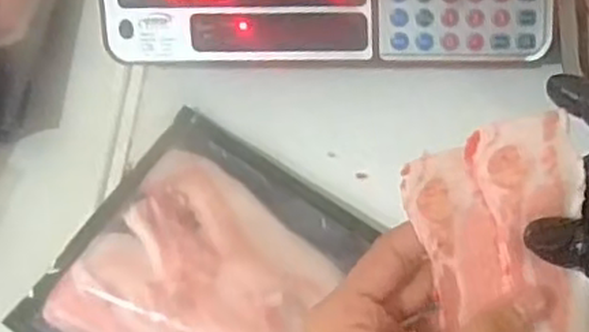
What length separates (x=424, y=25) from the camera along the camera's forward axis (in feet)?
1.876

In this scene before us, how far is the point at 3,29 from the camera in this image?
686 mm

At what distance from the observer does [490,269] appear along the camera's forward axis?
358 millimetres

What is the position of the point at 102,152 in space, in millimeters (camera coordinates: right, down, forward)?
(-147, -12, 636)

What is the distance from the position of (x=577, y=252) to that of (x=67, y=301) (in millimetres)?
379

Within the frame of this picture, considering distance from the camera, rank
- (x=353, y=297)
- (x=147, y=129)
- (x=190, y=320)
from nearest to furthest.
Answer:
(x=353, y=297)
(x=190, y=320)
(x=147, y=129)

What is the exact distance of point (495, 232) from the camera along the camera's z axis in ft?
1.172

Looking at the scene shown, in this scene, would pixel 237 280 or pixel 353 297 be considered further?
pixel 237 280

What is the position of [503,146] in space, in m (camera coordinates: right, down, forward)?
(0.100, -0.009, 0.358)

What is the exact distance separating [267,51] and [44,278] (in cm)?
23.5

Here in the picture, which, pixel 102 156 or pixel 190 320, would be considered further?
pixel 102 156

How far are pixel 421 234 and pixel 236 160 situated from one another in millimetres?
277

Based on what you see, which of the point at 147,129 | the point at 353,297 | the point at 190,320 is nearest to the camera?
the point at 353,297

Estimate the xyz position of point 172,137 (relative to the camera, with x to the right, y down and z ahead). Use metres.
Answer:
(-0.093, -0.023, 0.623)

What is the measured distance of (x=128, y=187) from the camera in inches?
24.21

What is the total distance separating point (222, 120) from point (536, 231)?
1.081ft

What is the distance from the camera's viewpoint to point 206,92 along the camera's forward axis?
0.633 m

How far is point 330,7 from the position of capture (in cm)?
58.3

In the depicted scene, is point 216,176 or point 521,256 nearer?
point 521,256

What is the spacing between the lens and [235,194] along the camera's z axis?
0.598 meters

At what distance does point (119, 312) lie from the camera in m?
0.569

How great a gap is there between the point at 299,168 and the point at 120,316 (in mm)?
164

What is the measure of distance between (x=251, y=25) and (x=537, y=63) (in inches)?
8.70
